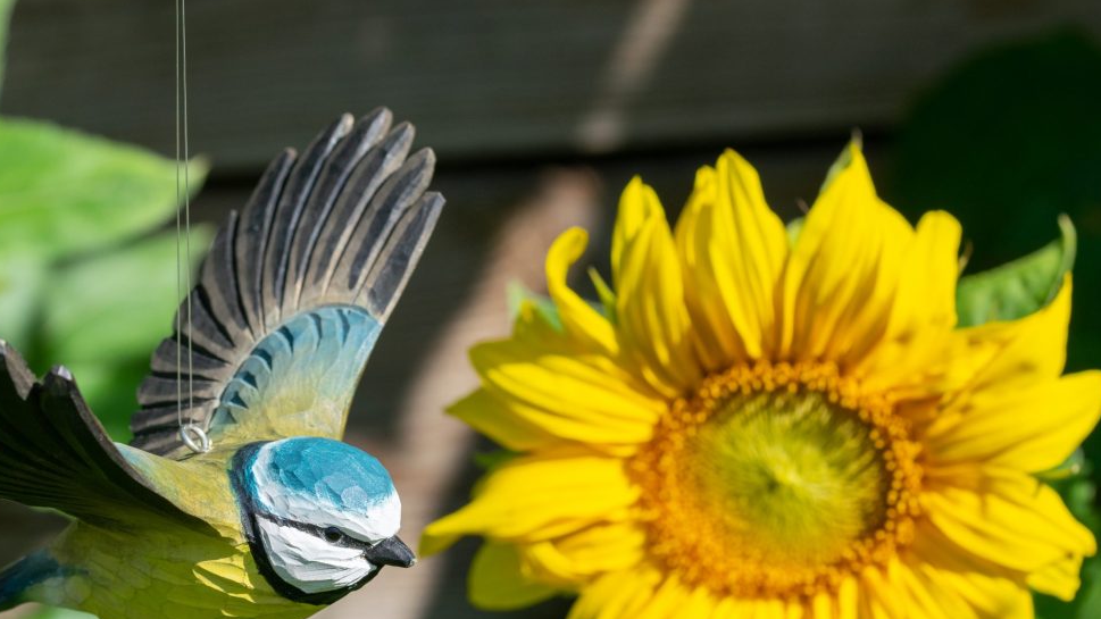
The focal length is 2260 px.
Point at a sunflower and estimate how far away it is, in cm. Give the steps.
Position in the image: (772, 479)
Opposite edges: (477, 600), (1099, 376)
Span in pixels = sqrt((1099 - 477)^2 + (600 - 376)^2) = 661 px
Physical span ≈ 15.2 cm
Depth = focal length * physical span / span in pixels = 2260 * 15.2 / 661 = 52.0 cm
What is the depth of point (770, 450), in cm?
55.2
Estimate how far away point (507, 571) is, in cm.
54.5
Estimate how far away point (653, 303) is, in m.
0.506
